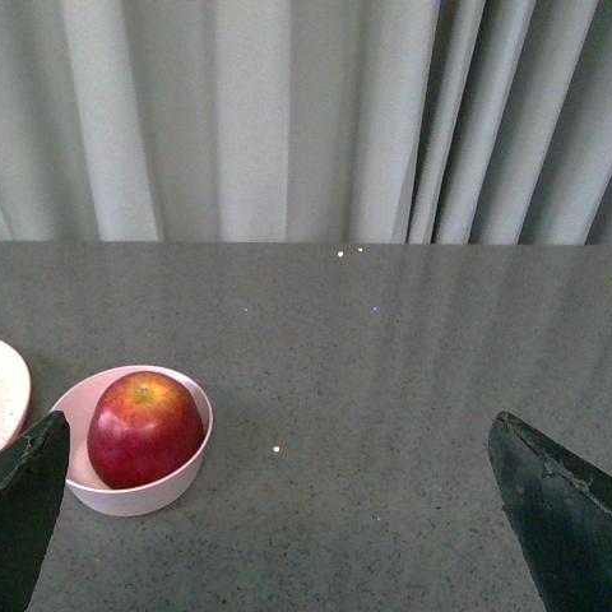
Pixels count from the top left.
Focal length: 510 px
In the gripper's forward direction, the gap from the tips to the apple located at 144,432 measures 174 millimetres.
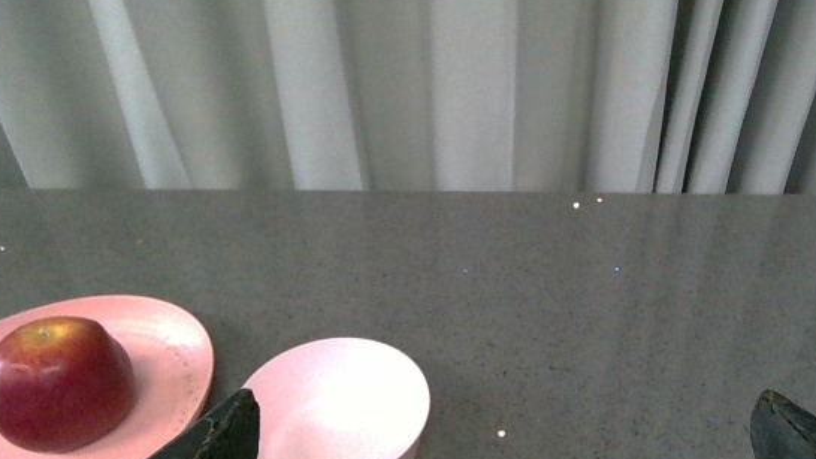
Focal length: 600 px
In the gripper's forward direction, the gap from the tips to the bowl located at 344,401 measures 251 millimetres.
